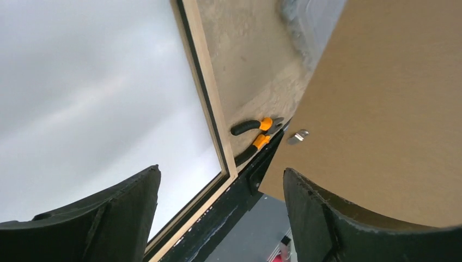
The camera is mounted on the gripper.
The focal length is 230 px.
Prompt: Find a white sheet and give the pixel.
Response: (x=98, y=82)

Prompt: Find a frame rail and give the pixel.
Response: (x=210, y=103)

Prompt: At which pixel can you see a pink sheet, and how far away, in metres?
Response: Pink sheet not visible

